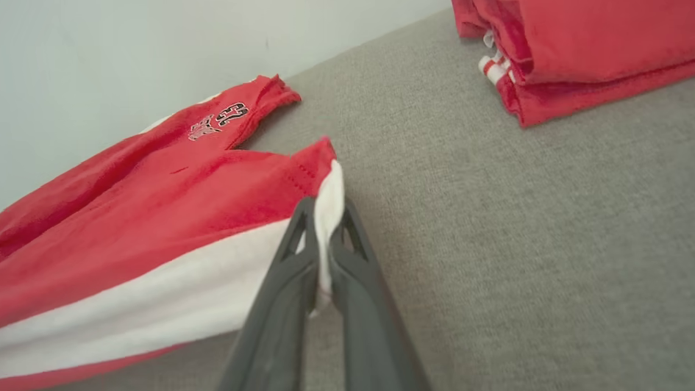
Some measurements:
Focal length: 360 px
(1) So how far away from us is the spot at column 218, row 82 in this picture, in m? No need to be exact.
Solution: 0.57 metres
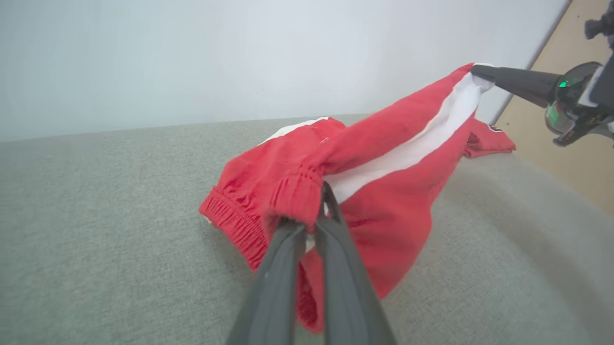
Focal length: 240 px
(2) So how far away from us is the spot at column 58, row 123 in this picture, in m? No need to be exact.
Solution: 0.39 metres
